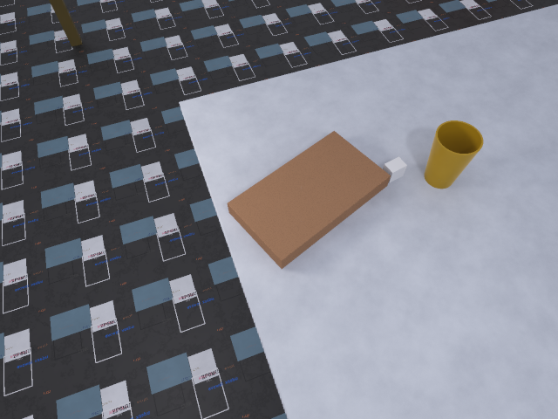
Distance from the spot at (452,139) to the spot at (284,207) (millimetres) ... 323
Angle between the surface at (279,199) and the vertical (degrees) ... 90
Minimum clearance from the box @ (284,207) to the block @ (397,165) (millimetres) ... 8
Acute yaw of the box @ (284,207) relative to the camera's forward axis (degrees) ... 51
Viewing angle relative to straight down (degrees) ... 33
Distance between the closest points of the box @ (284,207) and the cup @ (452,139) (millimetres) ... 71
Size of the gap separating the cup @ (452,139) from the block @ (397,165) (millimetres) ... 36
